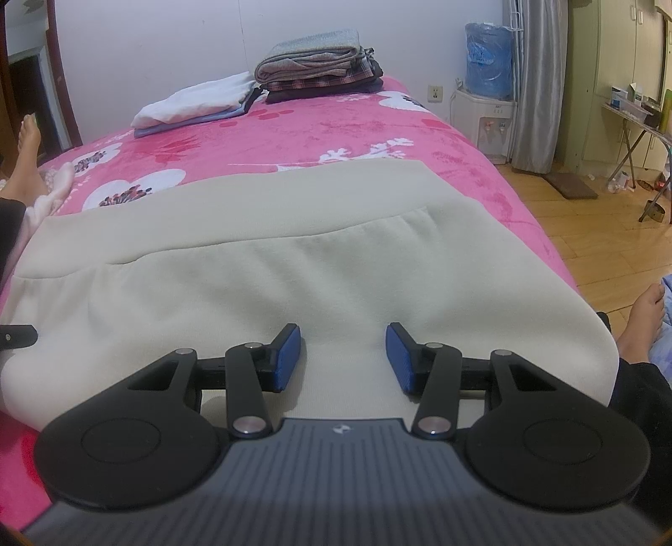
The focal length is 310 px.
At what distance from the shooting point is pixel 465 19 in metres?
1.14

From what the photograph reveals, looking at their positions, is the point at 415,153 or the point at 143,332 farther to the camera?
the point at 415,153

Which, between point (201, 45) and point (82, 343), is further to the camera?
point (201, 45)

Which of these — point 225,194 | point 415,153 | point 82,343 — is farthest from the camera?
point 415,153

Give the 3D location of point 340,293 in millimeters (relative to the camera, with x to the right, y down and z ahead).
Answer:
(0, 16, 164)

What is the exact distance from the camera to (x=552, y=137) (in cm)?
120.0

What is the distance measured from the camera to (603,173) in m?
1.27

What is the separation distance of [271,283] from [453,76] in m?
1.69

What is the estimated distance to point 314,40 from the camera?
0.64 meters

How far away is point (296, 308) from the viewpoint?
15.9 cm

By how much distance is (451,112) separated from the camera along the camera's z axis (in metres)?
1.52

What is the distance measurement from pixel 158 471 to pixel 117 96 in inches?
81.01

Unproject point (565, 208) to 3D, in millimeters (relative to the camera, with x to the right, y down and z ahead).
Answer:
(998, -248, 1124)

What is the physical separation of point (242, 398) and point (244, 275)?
0.11 m

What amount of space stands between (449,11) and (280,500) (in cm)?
177.9

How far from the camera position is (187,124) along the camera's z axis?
0.60 meters

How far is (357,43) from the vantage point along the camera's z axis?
58.5 cm

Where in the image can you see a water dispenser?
[482, 109]
